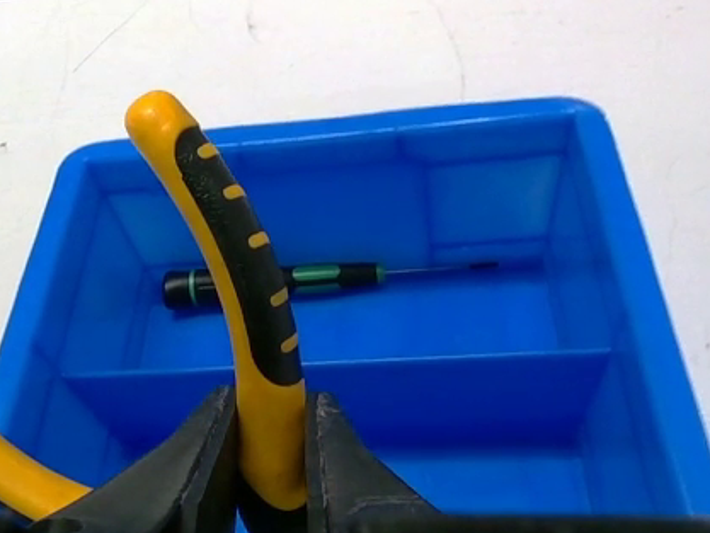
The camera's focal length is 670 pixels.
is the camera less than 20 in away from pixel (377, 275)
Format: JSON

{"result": true}

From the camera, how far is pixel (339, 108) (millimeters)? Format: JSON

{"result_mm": 387}

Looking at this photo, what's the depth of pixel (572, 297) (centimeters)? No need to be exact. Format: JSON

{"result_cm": 26}

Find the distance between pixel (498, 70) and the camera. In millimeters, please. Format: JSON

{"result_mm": 392}

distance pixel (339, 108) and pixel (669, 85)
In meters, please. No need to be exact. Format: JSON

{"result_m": 0.17}

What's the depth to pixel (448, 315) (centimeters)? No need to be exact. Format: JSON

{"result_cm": 29}

